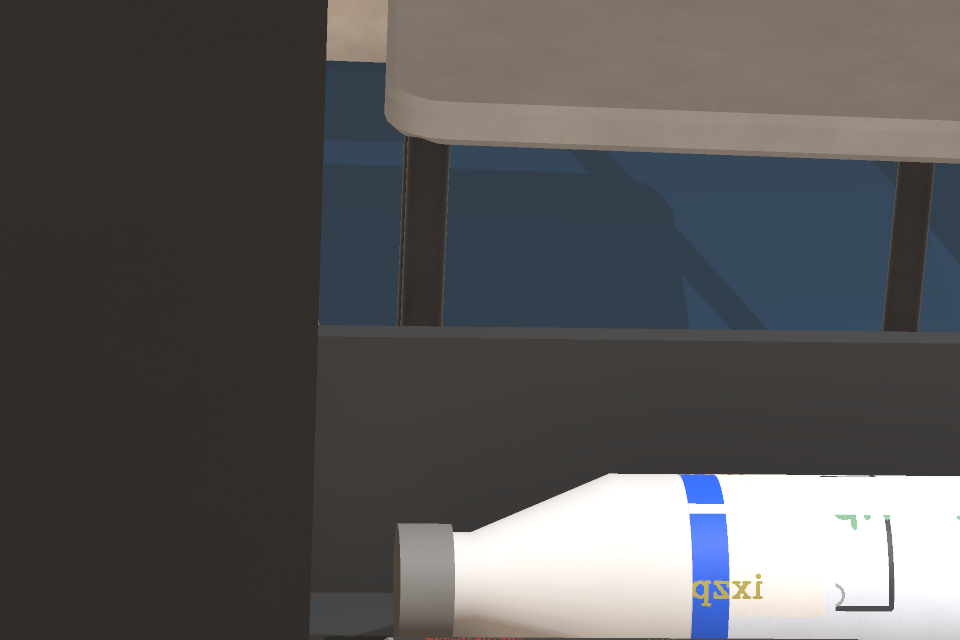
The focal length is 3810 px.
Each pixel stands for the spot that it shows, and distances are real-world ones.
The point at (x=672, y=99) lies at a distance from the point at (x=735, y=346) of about 1.6 metres.
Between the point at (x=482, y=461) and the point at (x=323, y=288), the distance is 2.4 metres.
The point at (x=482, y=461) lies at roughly 1.0 metres from the camera.
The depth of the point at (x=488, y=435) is 1.0 metres.
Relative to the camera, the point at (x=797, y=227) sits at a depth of 3.5 metres.
